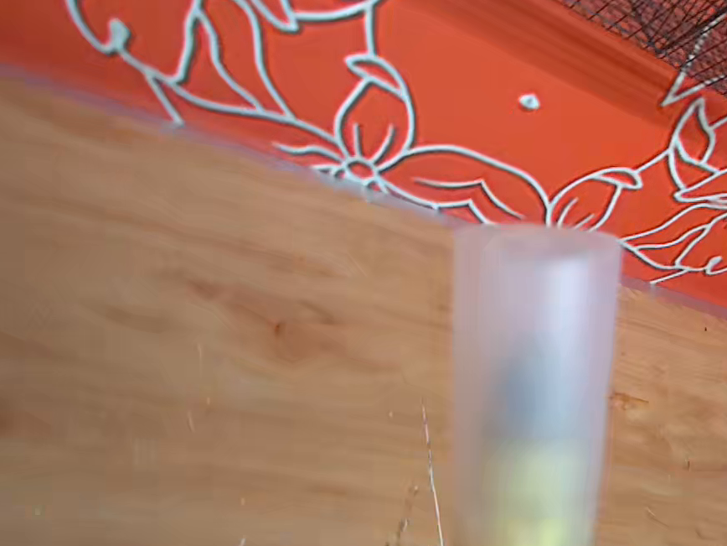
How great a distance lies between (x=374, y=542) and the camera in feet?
1.216

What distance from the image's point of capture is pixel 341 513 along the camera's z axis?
37.6 cm

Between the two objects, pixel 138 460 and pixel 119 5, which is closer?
pixel 138 460

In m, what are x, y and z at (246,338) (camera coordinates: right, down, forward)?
(-0.076, 0.043, 0.430)

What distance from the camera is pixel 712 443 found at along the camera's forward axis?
1.672 feet

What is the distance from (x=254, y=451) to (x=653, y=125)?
0.440m

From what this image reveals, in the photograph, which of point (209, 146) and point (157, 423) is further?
point (209, 146)

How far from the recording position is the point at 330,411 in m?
0.415

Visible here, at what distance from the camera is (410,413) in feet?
1.419

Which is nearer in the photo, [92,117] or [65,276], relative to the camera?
[65,276]

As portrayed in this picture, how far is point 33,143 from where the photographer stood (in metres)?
0.474

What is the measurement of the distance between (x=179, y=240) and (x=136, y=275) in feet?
0.137

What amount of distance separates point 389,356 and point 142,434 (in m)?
0.173

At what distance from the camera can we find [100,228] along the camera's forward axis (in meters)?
0.449

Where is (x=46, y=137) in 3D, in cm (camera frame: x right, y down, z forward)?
(-22.2, -9.3, 48.1)

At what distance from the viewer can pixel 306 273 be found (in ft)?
1.574

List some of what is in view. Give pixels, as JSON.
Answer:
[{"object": "clear cap", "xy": [533, 385]}]

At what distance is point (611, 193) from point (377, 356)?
1.022ft
